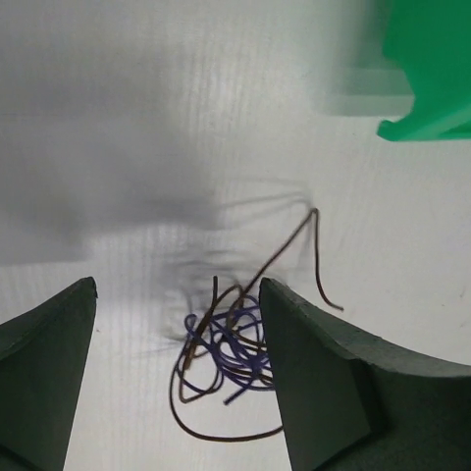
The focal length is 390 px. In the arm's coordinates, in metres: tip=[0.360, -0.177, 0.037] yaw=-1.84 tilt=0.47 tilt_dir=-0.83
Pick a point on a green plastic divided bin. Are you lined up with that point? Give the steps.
Green plastic divided bin: at (439, 39)
Going straight down, the gripper lands at: (163, 256)
Error right in the image ≈ 0.081 m
Error up in the image ≈ 0.085 m
Image right, in the arm's axes = (cos(yaw), sin(yaw)) = (cos(-1.84), sin(-1.84)) = (-0.266, -0.964)
Image up, in the arm's axes = (-sin(yaw), cos(yaw)) = (0.964, -0.266)
Move = error right × image right + error up × image up = 0.081 × (-0.266, -0.964) + 0.085 × (0.964, -0.266) = (0.060, -0.101) m
Goal = tip + move = (0.360, -0.177) + (0.060, -0.101) = (0.420, -0.278) m
Distance to move = √(0.060² + (-0.101)²) = 0.117 m
Lined up (within 0.02 m)? 0.117 ≥ 0.02, so no
